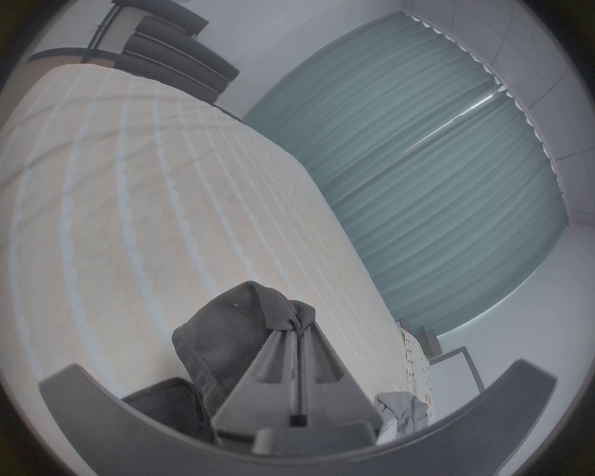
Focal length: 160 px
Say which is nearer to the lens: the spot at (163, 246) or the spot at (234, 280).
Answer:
the spot at (163, 246)
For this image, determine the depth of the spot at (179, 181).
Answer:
22.4 cm
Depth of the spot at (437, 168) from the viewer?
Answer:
100.0 cm
